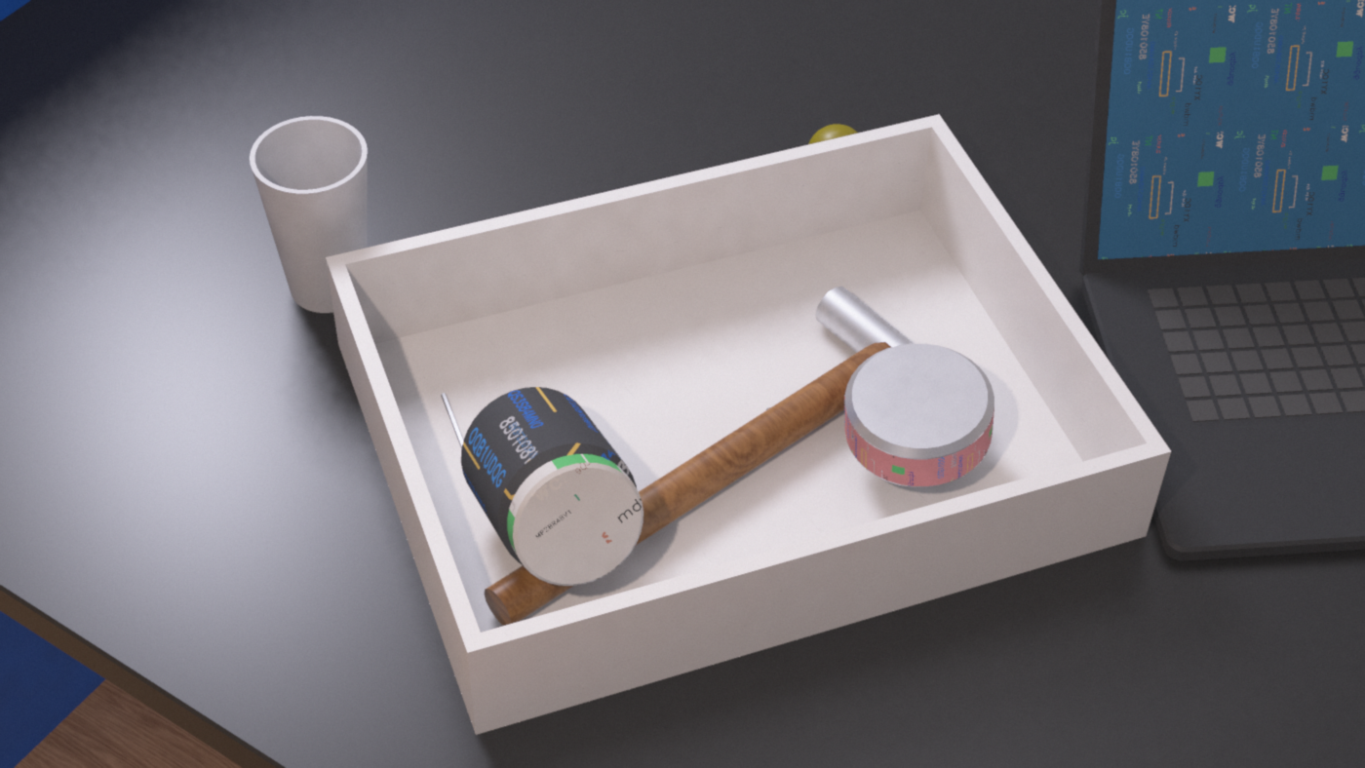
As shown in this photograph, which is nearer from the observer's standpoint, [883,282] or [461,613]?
[461,613]

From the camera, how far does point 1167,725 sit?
1099 millimetres

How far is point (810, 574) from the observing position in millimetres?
1091

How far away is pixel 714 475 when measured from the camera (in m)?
1.18

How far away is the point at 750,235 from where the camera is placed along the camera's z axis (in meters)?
1.32

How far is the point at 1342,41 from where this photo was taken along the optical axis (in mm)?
1262

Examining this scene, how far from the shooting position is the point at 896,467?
1160mm

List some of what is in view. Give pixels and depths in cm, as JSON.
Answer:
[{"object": "jar", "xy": [552, 486], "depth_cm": 106.9}, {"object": "can", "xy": [918, 414], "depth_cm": 116.4}]

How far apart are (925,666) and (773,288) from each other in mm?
296

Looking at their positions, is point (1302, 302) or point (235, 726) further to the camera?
point (1302, 302)

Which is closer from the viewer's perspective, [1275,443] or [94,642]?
[94,642]

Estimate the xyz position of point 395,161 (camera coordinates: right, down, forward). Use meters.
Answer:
(-0.194, -0.150, 1.390)

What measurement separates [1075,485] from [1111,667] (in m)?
0.10

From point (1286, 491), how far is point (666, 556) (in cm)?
36.2

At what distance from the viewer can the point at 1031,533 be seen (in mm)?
1139

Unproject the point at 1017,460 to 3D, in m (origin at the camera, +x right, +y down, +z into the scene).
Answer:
(0.198, 0.045, 1.218)

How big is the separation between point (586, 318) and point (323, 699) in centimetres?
31.2

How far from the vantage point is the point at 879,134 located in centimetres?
130.4
